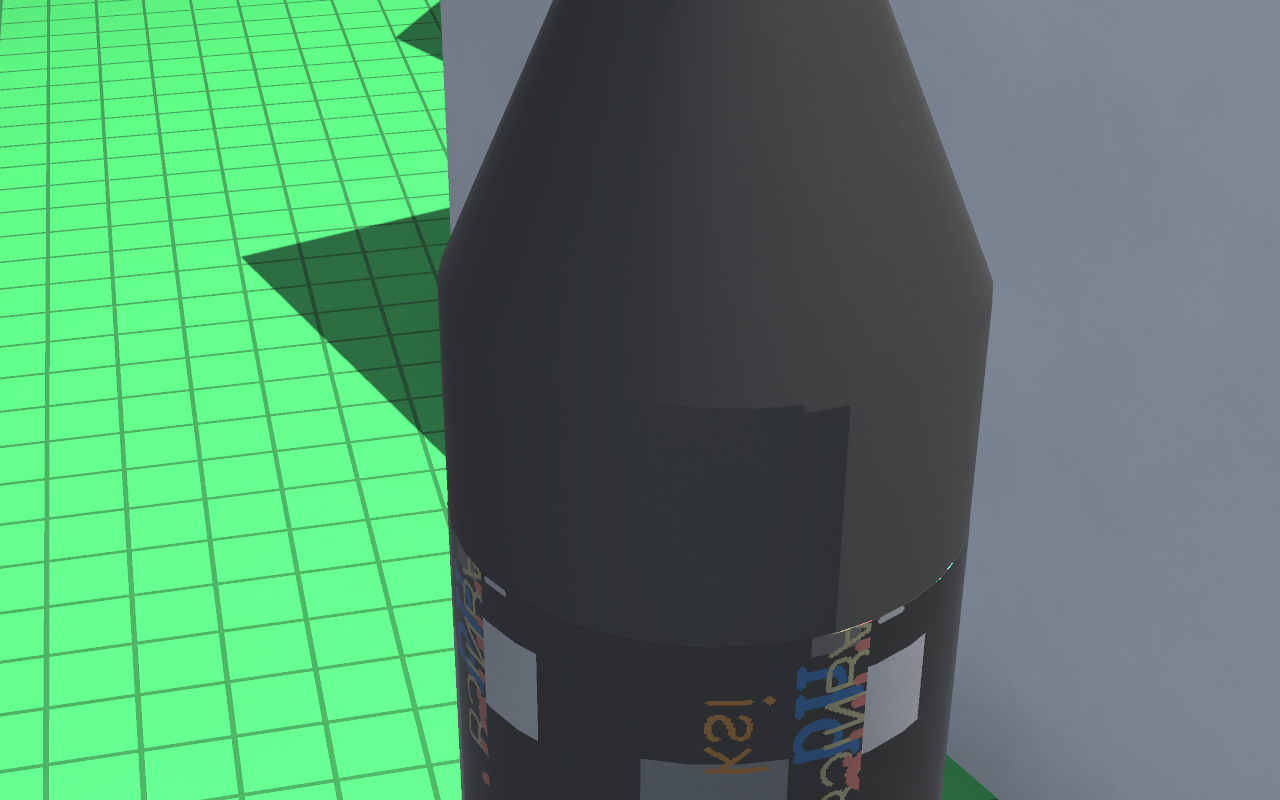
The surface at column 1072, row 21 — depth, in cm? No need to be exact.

Along the camera's viewing axis, the surface at column 1072, row 21 is 37 cm out.

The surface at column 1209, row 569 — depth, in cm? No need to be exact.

Along the camera's viewing axis, the surface at column 1209, row 569 is 38 cm out.

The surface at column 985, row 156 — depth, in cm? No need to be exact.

Along the camera's viewing axis, the surface at column 985, row 156 is 41 cm out.

